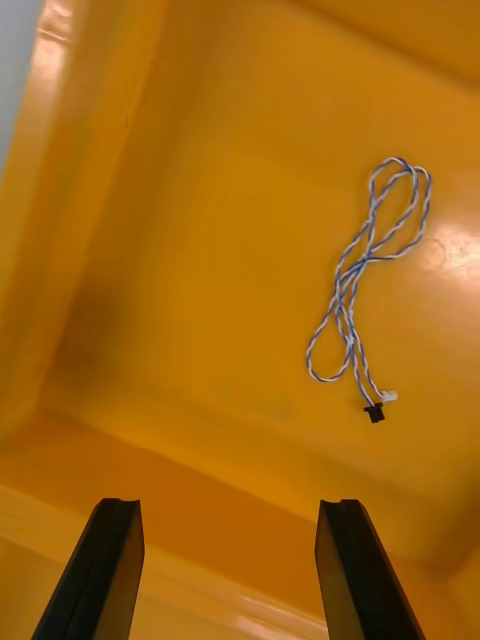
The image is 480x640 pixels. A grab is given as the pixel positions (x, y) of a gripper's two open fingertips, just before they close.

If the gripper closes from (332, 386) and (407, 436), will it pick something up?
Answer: Yes

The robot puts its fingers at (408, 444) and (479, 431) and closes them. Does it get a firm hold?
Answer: No

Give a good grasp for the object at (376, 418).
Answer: [[343, 394], [402, 420]]

